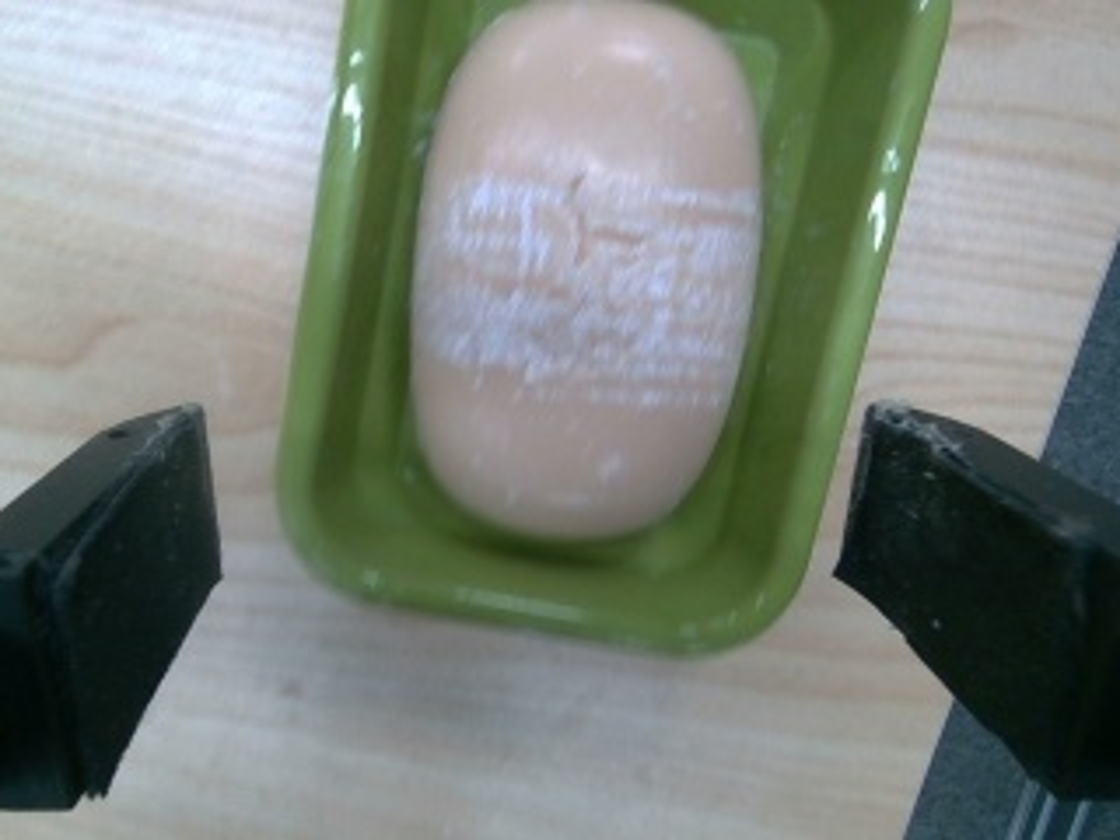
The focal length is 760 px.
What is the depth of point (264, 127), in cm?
14.7
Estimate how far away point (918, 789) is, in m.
0.176
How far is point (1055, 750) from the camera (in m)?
0.068
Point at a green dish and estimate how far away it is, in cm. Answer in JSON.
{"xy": [684, 586], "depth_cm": 13.3}
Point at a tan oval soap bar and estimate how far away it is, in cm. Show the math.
Location: (589, 236)
Opposite edges: (414, 271), (754, 271)
Size in the image = 754 - 414 = 340 px
True size ≈ 5.4 cm
Distance from the camera = focal length · true size / size in the image = 760 · 5.4 / 340 = 12.1 cm
